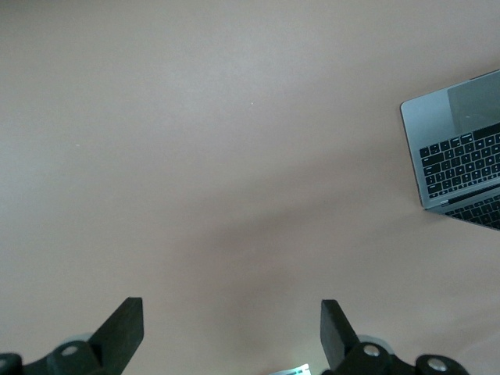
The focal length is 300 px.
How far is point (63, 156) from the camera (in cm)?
55.7
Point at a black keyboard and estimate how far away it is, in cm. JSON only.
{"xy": [457, 163], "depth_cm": 55.7}
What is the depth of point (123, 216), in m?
0.584
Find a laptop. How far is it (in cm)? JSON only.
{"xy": [451, 123], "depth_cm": 54.1}
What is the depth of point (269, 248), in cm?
60.0
